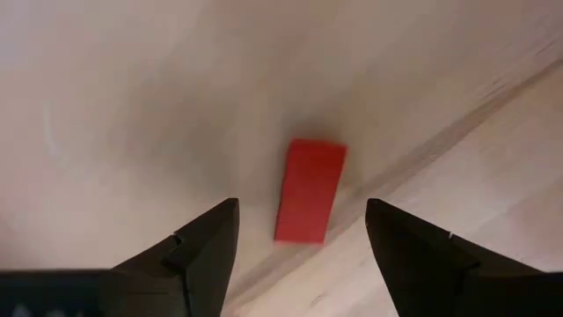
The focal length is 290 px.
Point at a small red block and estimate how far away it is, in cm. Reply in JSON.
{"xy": [310, 190], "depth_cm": 11.2}
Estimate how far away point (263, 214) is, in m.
0.119
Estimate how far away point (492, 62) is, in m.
0.097
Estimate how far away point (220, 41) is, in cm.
9.0
